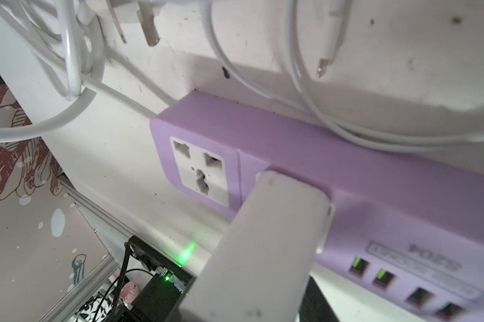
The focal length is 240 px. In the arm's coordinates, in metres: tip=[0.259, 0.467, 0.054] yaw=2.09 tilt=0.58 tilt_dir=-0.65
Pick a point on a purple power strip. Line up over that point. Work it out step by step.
Purple power strip: at (389, 193)
Spot straight below the gripper: (293, 204)
Error right in the image ≈ 0.033 m
Error up in the image ≈ 0.043 m
Image right, in the arm's axes = (cos(yaw), sin(yaw)) = (cos(2.09), sin(2.09)) = (-0.496, 0.868)
Image up, in the arm's axes = (-sin(yaw), cos(yaw)) = (-0.868, -0.496)
Move = error right × image right + error up × image up = 0.033 × (-0.496, 0.868) + 0.043 × (-0.868, -0.496) = (-0.054, 0.007) m
Goal = tip + move = (0.259, 0.467) + (-0.054, 0.007) = (0.205, 0.474) m
Distance to move = √((-0.054)² + 0.007²) = 0.054 m
Already lined up (within 0.02 m)? 0.054 ≥ 0.02, so no
